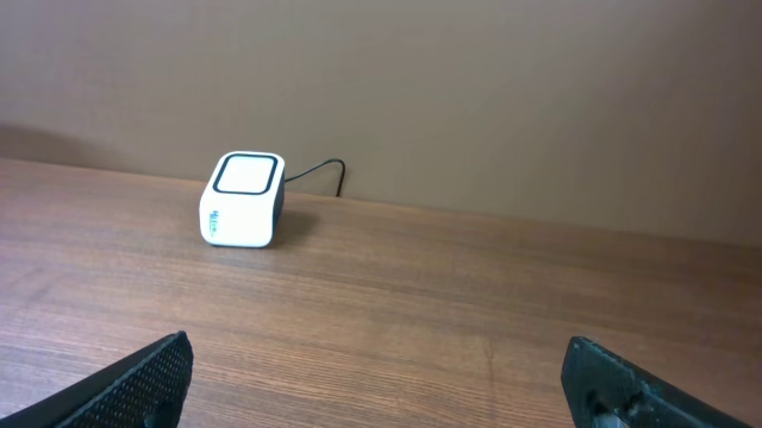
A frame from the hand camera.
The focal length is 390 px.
> Do I correct left or right to get aligned with the white scanner at (242,197)?
left
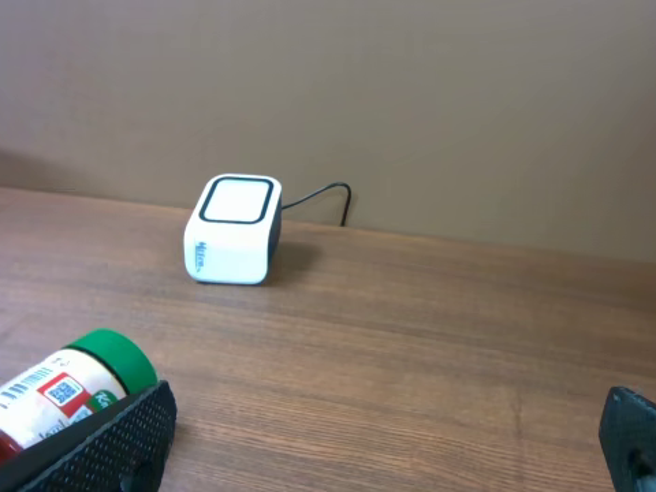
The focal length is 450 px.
> Do I correct left or right to get aligned with the green lid at (105,343)?
left
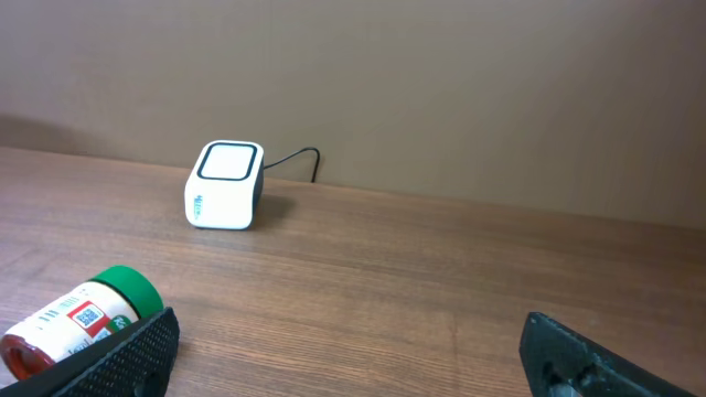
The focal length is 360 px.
> Do I correct left or right to get aligned with the green lid at (121,277)?
left
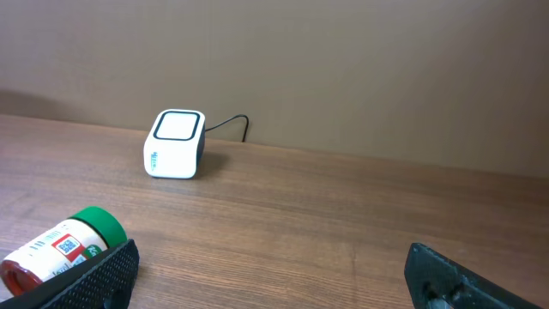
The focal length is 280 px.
> Do I correct left or right to get aligned with the green lid at (94,215)?
left
